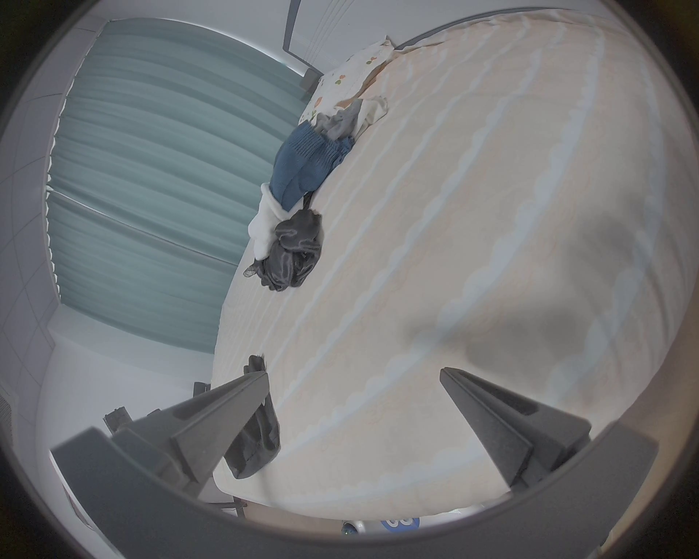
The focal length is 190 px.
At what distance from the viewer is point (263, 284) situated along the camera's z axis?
437 millimetres

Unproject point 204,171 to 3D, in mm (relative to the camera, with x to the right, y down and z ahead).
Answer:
(-1125, -845, 1122)

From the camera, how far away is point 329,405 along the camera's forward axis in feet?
0.596

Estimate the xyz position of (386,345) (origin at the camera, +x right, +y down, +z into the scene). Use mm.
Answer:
(32, 56, 155)

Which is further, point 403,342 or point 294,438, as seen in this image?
point 294,438

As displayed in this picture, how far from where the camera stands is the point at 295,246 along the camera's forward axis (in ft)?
1.012

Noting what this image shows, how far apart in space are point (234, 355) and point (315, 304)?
0.574 meters

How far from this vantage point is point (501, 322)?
9.3 cm

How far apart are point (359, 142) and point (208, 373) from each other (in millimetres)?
3014

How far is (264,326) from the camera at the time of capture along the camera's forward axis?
41.6cm

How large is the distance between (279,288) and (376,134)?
1.164ft

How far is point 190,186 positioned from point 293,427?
70.20 inches

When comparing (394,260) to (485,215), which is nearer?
(485,215)

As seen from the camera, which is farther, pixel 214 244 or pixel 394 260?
pixel 214 244

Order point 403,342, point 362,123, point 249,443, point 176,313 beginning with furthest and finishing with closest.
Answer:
1. point 176,313
2. point 362,123
3. point 249,443
4. point 403,342

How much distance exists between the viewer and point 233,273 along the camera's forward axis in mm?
1747

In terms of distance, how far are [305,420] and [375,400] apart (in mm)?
122

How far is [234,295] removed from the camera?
3.415 feet

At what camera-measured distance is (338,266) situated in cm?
25.0

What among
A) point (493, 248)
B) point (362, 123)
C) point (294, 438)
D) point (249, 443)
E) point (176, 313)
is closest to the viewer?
point (493, 248)

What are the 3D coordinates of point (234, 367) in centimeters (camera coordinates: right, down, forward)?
(-40.8, 31.3, 57.3)

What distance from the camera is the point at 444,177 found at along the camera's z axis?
155 millimetres

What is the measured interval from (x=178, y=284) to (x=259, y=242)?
6.395ft
